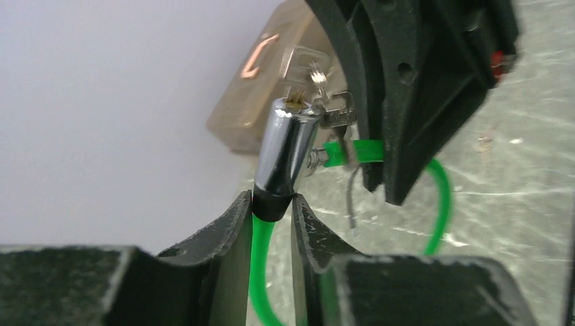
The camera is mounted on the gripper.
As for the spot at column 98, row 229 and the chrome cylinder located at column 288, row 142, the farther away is the spot at column 98, row 229.
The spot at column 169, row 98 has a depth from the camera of 71.2 cm.
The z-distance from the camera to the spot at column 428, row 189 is 48.4 cm.
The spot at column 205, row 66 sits 76.4 cm from the camera.
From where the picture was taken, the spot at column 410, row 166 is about 16.1 cm away.
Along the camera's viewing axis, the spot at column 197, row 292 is 5.3 cm out.
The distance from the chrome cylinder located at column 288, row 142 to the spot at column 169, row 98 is 67.7 cm.
